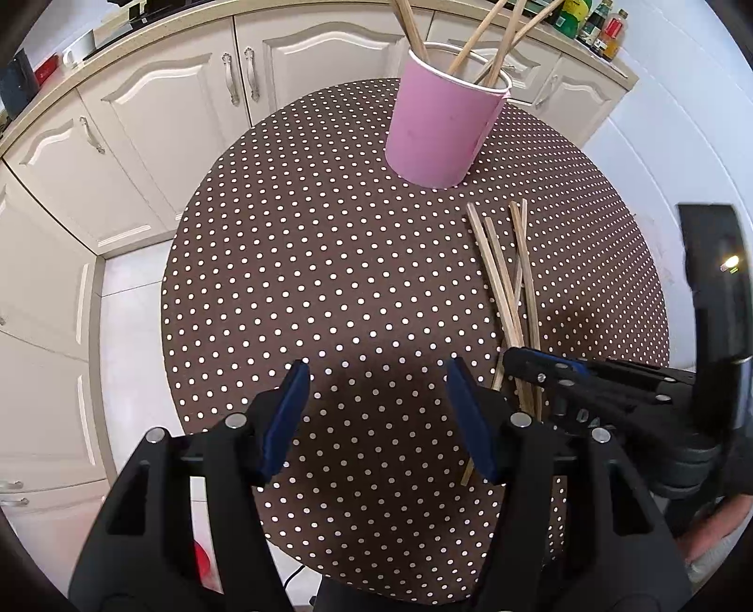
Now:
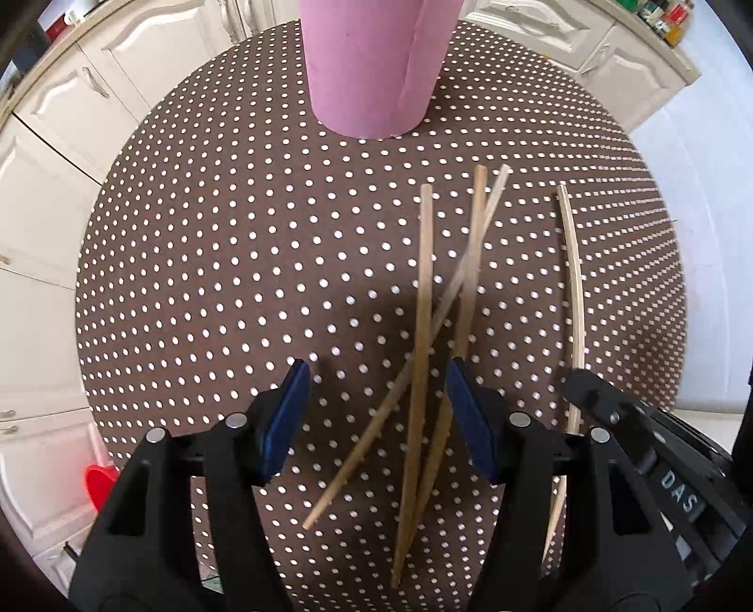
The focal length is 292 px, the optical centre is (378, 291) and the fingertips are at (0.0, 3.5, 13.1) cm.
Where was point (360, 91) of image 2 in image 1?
[448, 155]
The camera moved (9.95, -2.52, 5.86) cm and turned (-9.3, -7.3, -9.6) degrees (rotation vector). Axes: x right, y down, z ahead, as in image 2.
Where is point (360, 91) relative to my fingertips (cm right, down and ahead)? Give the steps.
In image 1: (448, 155)
Lens distortion: too large to triangulate
Depth ≈ 12.0 cm
Right of the camera ≈ -0.9 cm
Down from the camera ≈ -9.9 cm
From the fingertips = (right, down, depth) − fingertips = (-0.9, -9.9, 12.0) − (0.0, 3.5, 13.1) = (-0.9, -13.4, -1.1) cm
Would the fingertips close on that exact spot? no
